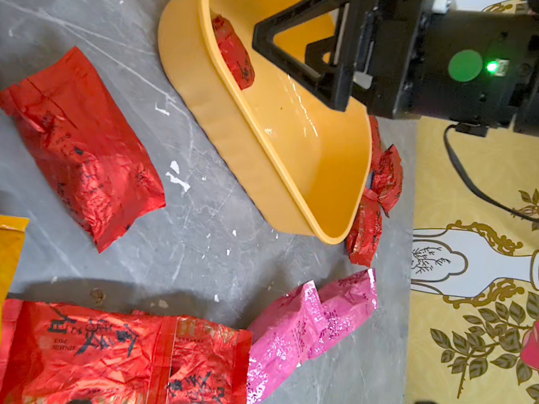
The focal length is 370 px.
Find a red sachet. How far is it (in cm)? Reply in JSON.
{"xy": [88, 153], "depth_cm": 19.3}
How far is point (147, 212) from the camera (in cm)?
24.7
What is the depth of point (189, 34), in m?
0.23
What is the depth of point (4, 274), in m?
0.17
